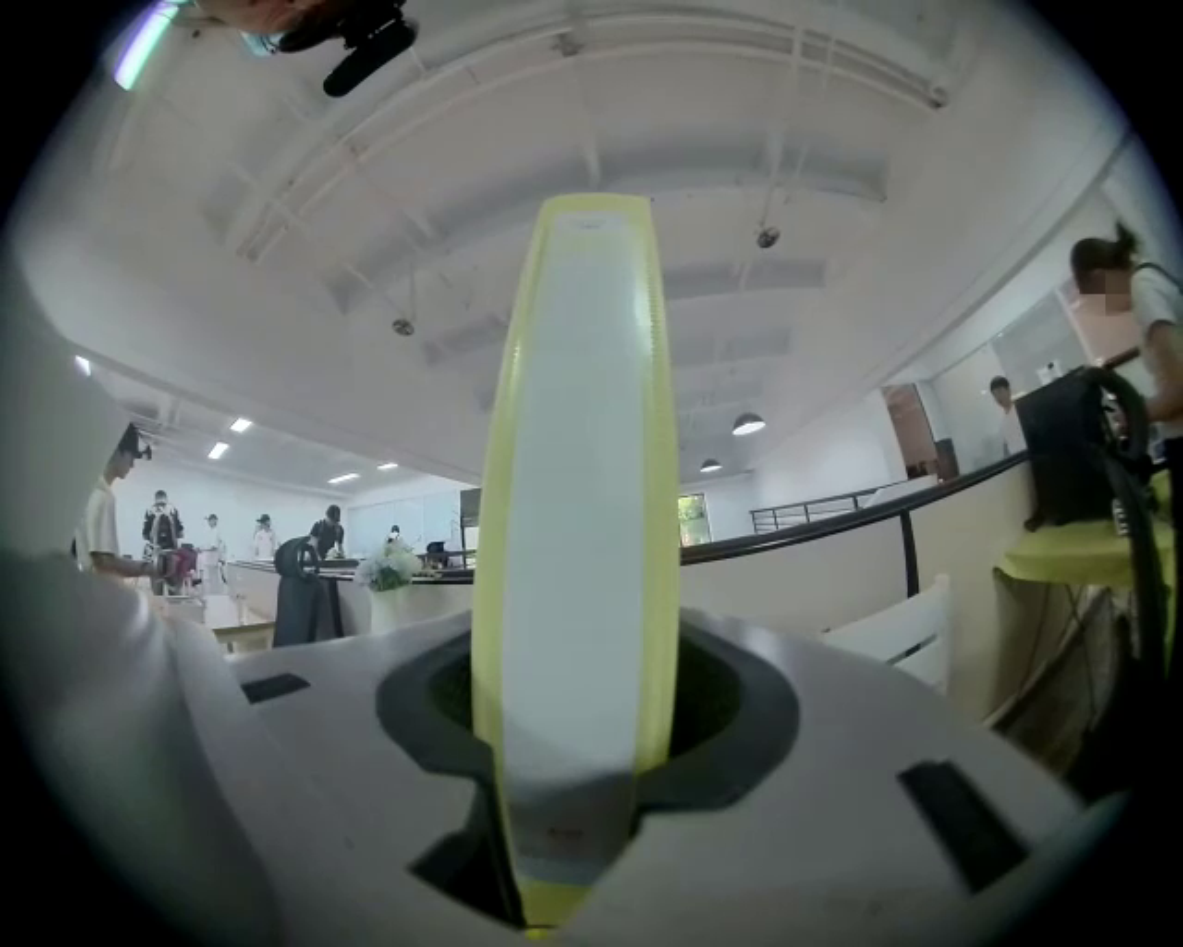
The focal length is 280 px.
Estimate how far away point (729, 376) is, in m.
4.381
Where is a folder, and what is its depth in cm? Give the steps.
Location: (566, 557)
Edges: (477, 560), (679, 560)
Apparent span = 679 - 477 = 202 px
Physical span ≈ 4.5 cm
Depth = focal length · physical span / apparent span = 280 · 4.5 / 202 = 6.2 cm
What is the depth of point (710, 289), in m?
2.814
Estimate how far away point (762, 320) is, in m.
3.216
